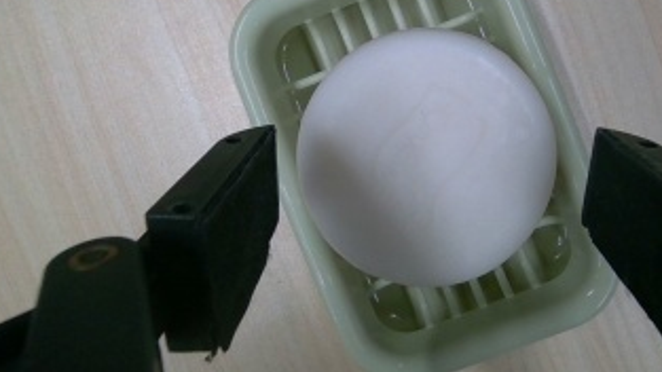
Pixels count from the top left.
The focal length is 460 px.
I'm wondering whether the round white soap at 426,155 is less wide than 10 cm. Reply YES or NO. YES
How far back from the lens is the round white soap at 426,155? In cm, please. about 11.0 cm
